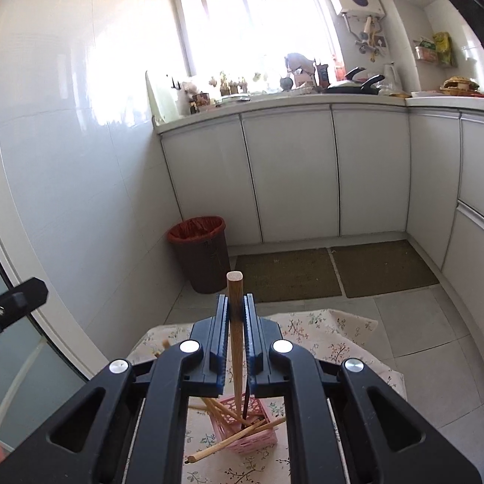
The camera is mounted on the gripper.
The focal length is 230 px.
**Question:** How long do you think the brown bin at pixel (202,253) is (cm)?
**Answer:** Somewhere around 37.0 cm.

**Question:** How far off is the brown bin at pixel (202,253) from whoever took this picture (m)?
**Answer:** Estimated at 0.937 m.

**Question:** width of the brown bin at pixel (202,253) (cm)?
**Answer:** Approximately 23.2 cm.

